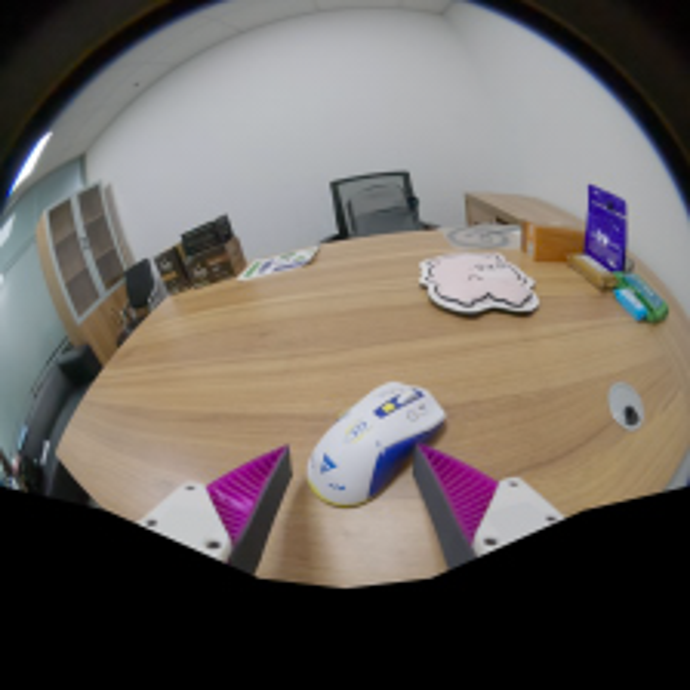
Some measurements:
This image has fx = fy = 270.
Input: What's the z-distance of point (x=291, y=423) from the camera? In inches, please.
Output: About 9.9 inches.
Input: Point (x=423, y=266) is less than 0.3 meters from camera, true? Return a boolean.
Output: False
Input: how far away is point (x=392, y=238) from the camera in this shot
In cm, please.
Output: About 64.7 centimeters.
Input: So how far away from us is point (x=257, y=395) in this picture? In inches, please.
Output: About 11.5 inches.
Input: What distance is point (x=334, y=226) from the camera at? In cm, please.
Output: About 175.2 centimeters.
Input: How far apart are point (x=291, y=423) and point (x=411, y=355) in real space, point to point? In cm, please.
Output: About 14.7 centimeters.
